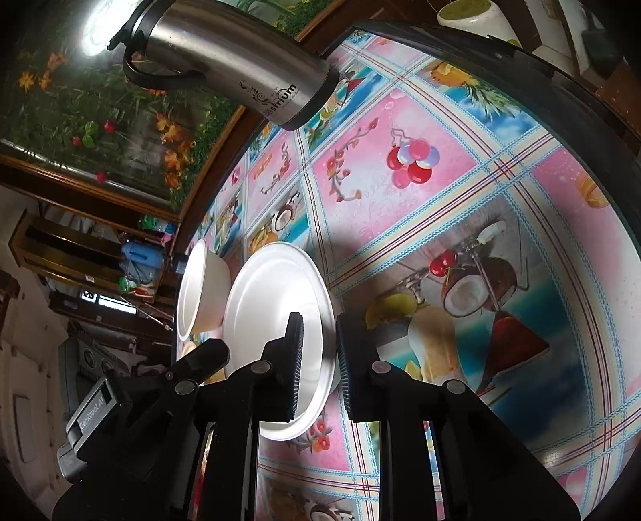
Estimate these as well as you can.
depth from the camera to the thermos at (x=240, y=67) 21.7 cm
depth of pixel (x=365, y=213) 17.6 cm
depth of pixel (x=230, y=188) 47.9 cm
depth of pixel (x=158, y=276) 164.4 cm
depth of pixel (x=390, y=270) 14.7 cm
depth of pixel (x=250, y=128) 102.0 cm
